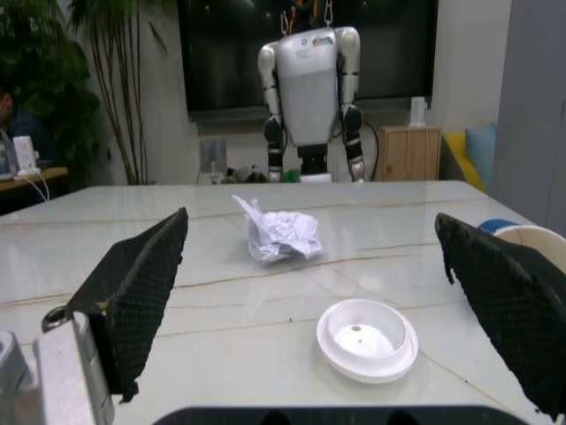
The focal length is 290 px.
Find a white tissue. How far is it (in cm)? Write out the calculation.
Position in the image: (278, 235)
Edges: (248, 229), (316, 223)
Apparent span = √((316 − 248)² + (229 − 223)²) = 68 px
Physical span ≈ 11.7 cm
Depth = focal length × physical span ÷ apparent span = 290 × 11.7 ÷ 68 = 49.9 cm
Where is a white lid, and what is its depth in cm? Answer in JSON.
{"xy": [366, 338], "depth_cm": 29.0}
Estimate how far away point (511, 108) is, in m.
1.322
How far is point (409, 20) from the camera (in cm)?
197.8
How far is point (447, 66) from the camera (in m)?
2.079
